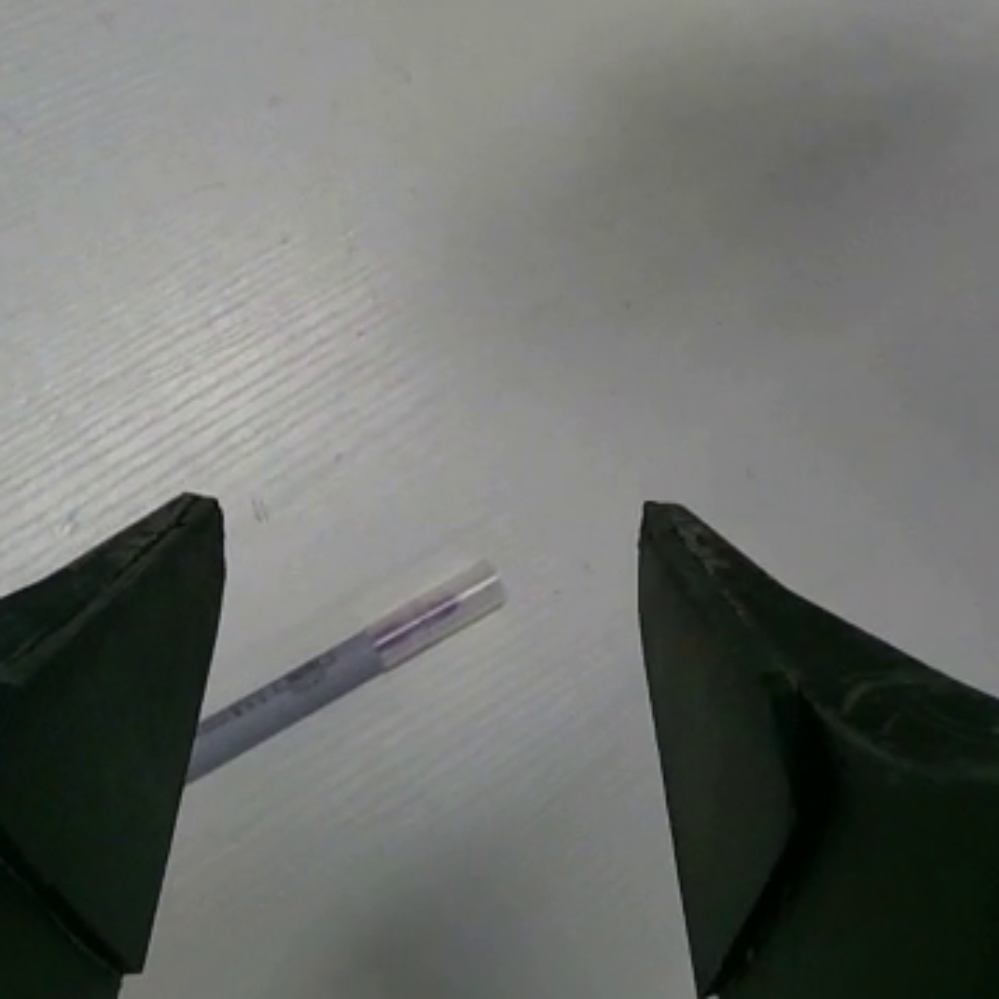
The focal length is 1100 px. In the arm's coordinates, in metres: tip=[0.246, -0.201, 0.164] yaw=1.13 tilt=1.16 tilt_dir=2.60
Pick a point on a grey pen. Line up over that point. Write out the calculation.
Grey pen: pixel (426, 619)
Where the gripper would land: (324, 608)
Gap right in the picture ≈ 0.027 m
Gap up in the picture ≈ -0.003 m
Picture right, in the arm's axes = (cos(yaw), sin(yaw)) = (cos(1.13), sin(1.13)) = (0.427, 0.904)
Picture up, in the arm's axes = (-sin(yaw), cos(yaw)) = (-0.904, 0.427)
Move = gap right × picture right + gap up × picture up = 0.027 × (0.427, 0.904) + (-0.003) × (-0.904, 0.427) = (0.014, 0.023) m
Goal = tip + move = (0.246, -0.201) + (0.014, 0.023) = (0.260, -0.178) m
Length of the move = √(0.014² + 0.023²) = 0.027 m
Lined up before the move (within 0.02 m)? 0.027 ≥ 0.02, so no
